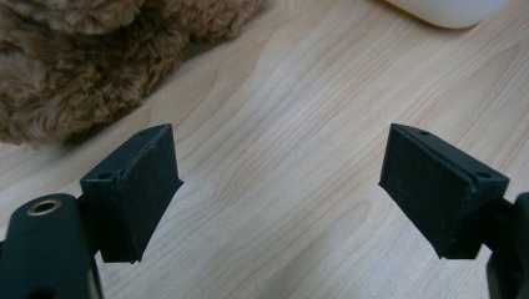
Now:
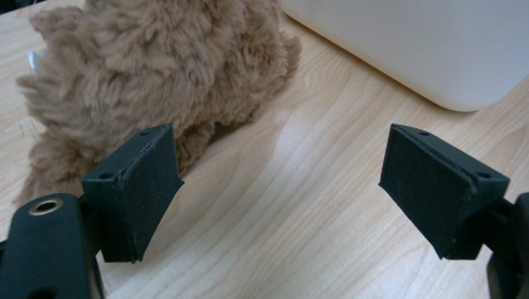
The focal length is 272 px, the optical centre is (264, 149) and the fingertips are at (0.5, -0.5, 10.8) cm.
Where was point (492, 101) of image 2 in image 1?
[492, 14]
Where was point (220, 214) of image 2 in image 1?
[196, 125]
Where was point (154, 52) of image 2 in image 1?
out of view
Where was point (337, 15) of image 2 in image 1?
out of view
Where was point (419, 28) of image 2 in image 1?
out of view
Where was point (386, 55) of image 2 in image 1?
out of view
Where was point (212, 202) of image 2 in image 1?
[188, 114]
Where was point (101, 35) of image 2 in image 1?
out of view
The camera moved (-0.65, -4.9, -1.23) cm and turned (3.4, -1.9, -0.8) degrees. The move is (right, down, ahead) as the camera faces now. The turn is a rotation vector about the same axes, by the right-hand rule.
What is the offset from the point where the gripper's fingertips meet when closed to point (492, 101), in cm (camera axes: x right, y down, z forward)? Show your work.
Match in image 1: (492, 14)
Lens distortion: small
Corrected for the turn = (492, 14) rotated by (-3.4, 1.9, 0.8) degrees = (503, 33)
Parallax in y = 33 - 101 = -68 px
Pixels from centre = 33 - 149 = -116 px
Depth = (focal length * move down - pixels from centre * move ahead) / parallax = (272 * (-4.9) - (-116) * (-1.23)) / (-68) = (-1332.8 - 142.68) / (-68) = -1475.48 / (-68) = 21.7 cm
Right of the camera: about 18.4 cm
Down from the camera: about -3.9 cm
Offset = (right, down, depth) - fingertips = (18.4, -3.9, 21.7) - (0.5, -0.5, 10.8) = (17.9, -3.4, 10.9) cm
Is that point where the fingertips would close? no
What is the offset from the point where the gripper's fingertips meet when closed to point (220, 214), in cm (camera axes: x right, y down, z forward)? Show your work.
Match in image 1: (196, 125)
Lens distortion: small
Corrected for the turn = (196, 125) rotated by (-3.4, 1.9, 0.8) degrees = (206, 140)
Parallax in y = 140 - 214 = -74 px
Pixels from centre = 140 - 149 = -9 px
Depth = (focal length * move down - pixels from centre * move ahead) / parallax = (272 * (-4.9) - (-9) * (-1.23)) / (-74) = (-1332.8 - 11.07) / (-74) = -1343.87 / (-74) = 18.2 cm
Right of the camera = (x - centre x) * depth / focal length = (220 - 264) * 18.2 / 272 = -2.9 cm
Down from the camera = (y - centre y) * depth / focal length = (214 - 149) * 18.2 / 272 = 4.3 cm
Offset = (right, down, depth) - fingertips = (-2.9, 4.3, 18.2) - (0.5, -0.5, 10.8) = (-3.4, 4.8, 7.4) cm
Is that point where the fingertips would close? no
